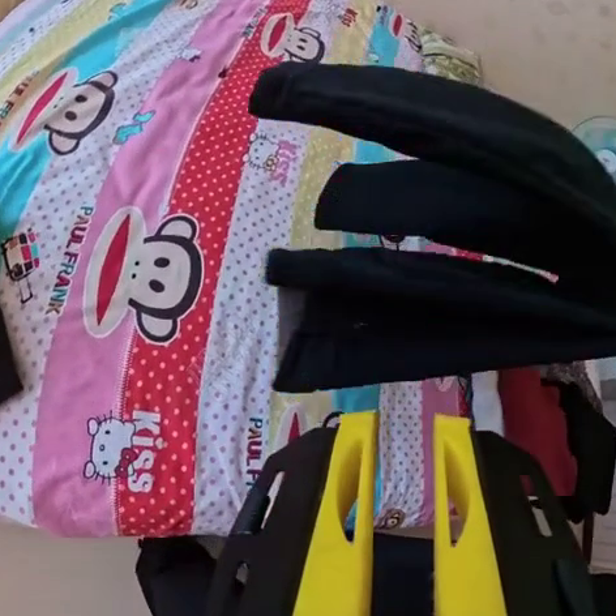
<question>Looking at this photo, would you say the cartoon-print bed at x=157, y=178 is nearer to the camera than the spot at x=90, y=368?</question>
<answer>No.</answer>
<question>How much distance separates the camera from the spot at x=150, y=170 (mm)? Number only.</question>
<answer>572</answer>
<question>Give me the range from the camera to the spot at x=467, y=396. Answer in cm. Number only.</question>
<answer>73.0</answer>
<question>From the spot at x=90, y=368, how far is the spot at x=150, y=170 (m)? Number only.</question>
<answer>0.312</answer>
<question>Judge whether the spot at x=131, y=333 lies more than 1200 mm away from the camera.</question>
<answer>No.</answer>
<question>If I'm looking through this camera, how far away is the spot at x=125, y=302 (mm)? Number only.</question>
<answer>500</answer>
